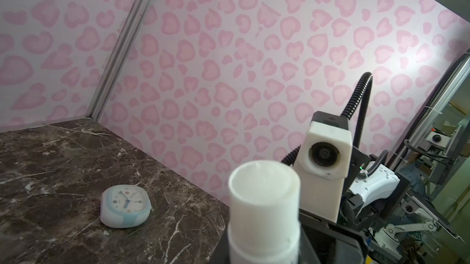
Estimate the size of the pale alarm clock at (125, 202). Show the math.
True span ≈ 9.7 cm
Edge pixels: (125, 184), (125, 227)
Span in the image = 227 − 184 = 43 px
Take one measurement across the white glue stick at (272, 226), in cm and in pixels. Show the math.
True span ≈ 2.3 cm
Edge pixels: (228, 226), (299, 226)
Span in the image = 299 − 228 = 71 px
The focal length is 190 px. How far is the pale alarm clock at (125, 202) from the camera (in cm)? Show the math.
Depth = focal length × true span ÷ span in the image = 190 × 9.7 ÷ 43 = 42.9 cm
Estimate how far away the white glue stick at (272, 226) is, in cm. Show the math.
Depth = focal length × true span ÷ span in the image = 190 × 2.3 ÷ 71 = 6.2 cm
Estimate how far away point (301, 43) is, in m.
0.67
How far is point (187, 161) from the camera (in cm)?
74.3
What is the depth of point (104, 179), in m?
0.49
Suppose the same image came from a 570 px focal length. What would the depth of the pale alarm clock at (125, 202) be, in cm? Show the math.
Depth = focal length × true span ÷ span in the image = 570 × 9.7 ÷ 43 = 128.6 cm
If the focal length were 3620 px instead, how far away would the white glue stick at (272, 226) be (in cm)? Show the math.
Depth = focal length × true span ÷ span in the image = 3620 × 2.3 ÷ 71 = 117.3 cm
